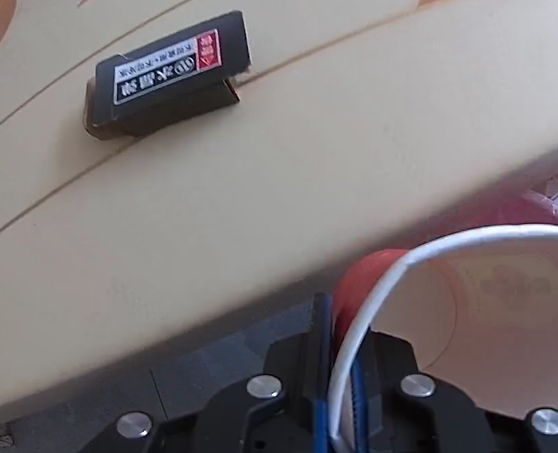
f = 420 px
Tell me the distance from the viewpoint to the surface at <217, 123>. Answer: 233 mm
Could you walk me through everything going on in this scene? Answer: A black gripper at the bottom of the view is holding the rim of a cup that is white inside and reddish outside. Beyond it is a pale surface with dark seam lines, where a small black box with a white and red label is lying. A dark grey floor shows below the edge of that surface.
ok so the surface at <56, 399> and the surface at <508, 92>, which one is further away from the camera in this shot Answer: the surface at <56, 399>
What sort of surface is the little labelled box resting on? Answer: A pale, cream-coloured surface with seam lines
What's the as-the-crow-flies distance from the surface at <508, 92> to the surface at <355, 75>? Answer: 87 mm
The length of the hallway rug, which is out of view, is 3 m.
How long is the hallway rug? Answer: 3 m
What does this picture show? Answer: It shows a gripper holding a red and white cup near the edge of a pale surface that has a small black box on it.
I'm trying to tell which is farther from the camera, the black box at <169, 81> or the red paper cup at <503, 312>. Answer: the black box
